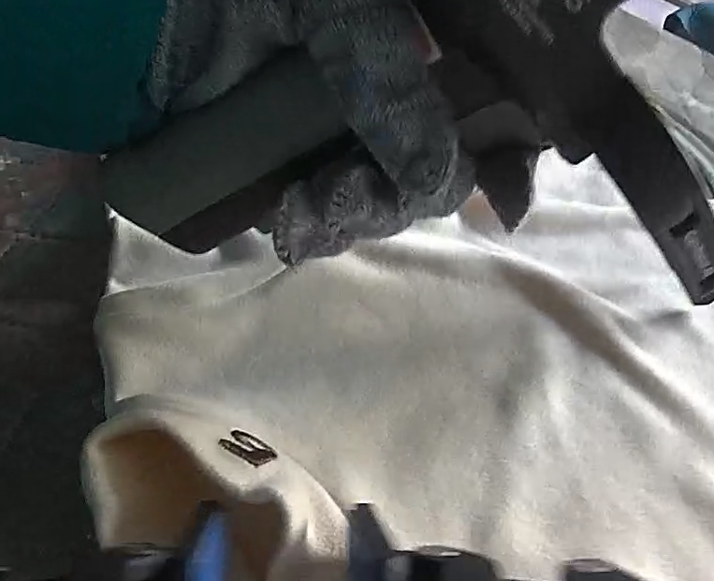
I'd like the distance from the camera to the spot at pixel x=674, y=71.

It's roughly 20.5 in from the lens.

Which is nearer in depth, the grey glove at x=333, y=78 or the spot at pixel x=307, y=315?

The closer one is the grey glove at x=333, y=78.

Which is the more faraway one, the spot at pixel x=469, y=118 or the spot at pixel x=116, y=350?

The spot at pixel x=116, y=350, I'd say.

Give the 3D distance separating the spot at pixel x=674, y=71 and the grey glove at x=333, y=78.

About 18.5 in, straight-line.

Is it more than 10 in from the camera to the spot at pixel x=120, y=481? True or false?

False.

